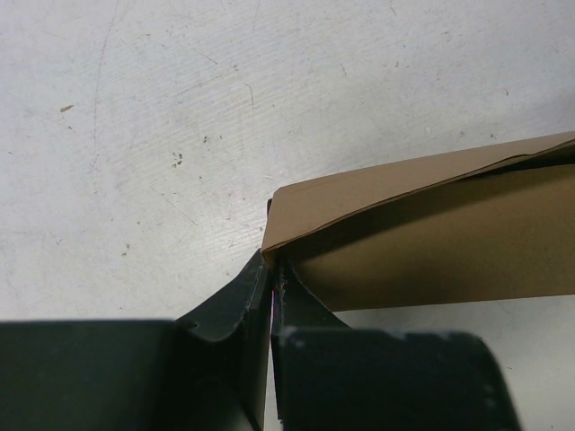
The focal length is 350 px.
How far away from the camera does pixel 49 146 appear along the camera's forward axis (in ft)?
0.942

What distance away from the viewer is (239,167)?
0.255 metres

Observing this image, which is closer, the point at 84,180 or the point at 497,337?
the point at 497,337

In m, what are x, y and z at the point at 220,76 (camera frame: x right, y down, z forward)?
(-0.049, -0.107, 0.263)

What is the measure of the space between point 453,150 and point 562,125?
0.066 meters

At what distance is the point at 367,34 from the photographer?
0.802 ft

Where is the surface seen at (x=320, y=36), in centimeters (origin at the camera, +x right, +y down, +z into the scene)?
(2.5, -13.1, 25.1)

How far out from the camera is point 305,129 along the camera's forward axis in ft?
0.812

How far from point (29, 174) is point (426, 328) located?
1.070 feet

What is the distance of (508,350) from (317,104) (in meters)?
0.200

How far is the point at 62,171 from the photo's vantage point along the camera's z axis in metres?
0.283

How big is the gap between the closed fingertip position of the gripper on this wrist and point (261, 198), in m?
0.106

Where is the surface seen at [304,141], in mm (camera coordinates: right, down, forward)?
(13, -55, 247)

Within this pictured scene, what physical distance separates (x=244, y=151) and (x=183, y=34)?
10.8cm

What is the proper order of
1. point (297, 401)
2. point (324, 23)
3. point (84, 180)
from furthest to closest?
point (84, 180), point (324, 23), point (297, 401)

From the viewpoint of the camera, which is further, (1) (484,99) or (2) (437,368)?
(1) (484,99)

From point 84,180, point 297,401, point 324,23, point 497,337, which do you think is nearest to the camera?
point 297,401

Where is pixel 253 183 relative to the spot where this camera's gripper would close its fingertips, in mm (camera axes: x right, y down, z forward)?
(-18, -43, 102)

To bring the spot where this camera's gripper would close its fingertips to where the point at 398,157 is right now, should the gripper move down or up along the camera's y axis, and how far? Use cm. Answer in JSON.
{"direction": "up", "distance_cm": 5.8}

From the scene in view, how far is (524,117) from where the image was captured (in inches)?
8.71

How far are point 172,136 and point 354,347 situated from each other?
263mm

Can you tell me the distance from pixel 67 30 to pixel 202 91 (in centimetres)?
13.8

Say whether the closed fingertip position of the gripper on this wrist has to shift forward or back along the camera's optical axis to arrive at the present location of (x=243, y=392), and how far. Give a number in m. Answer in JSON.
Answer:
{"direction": "back", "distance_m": 0.089}

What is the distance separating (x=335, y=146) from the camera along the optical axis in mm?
243

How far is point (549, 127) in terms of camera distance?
21.8 centimetres

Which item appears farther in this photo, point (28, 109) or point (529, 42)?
point (28, 109)

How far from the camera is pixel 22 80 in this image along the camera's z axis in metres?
0.297
